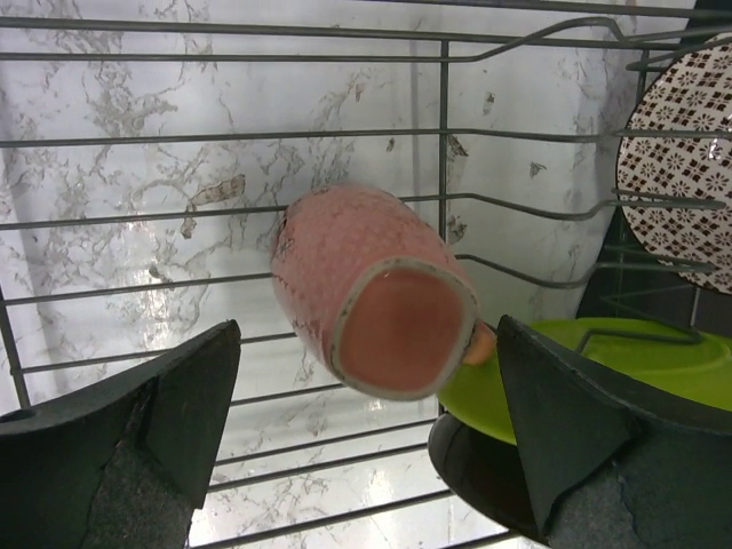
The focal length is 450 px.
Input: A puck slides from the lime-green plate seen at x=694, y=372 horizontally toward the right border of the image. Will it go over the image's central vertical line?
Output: No.
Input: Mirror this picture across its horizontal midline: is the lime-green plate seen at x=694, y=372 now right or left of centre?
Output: Right.
